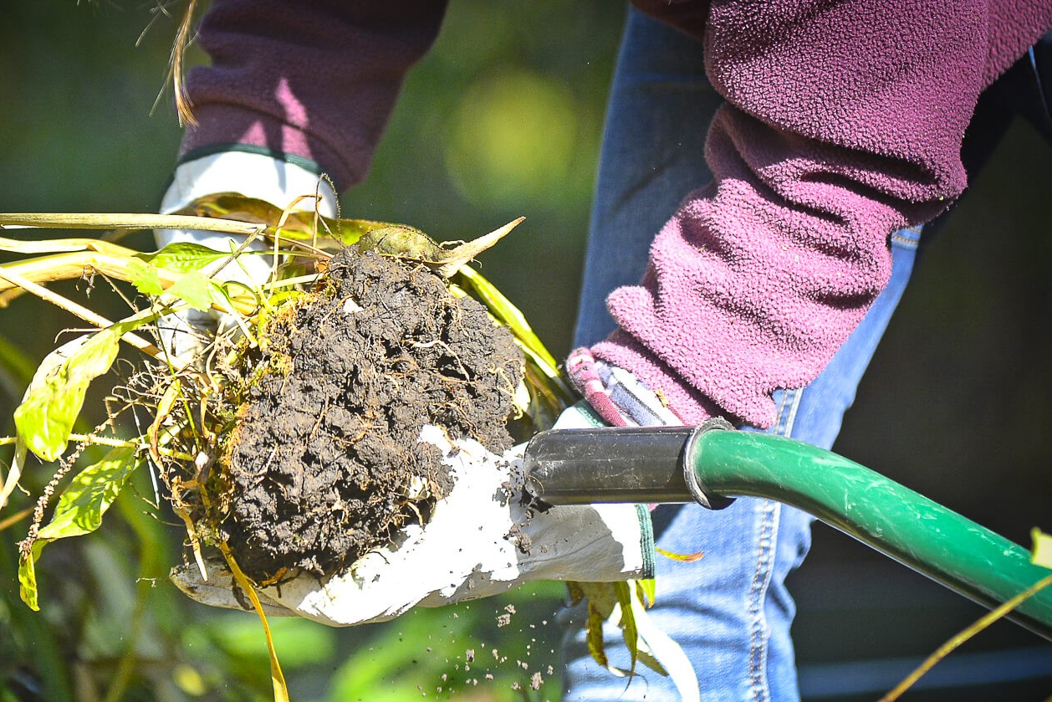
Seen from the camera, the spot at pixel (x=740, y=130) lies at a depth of 50.7 cm.
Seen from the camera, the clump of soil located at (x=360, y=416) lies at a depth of 46.6 cm.
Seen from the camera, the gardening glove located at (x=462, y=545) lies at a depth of 49.9 cm.
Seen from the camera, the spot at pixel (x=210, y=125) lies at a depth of 62.3 cm.
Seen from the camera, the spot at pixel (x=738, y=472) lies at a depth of 42.2 cm.
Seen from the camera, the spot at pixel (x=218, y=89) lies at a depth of 61.9 cm.
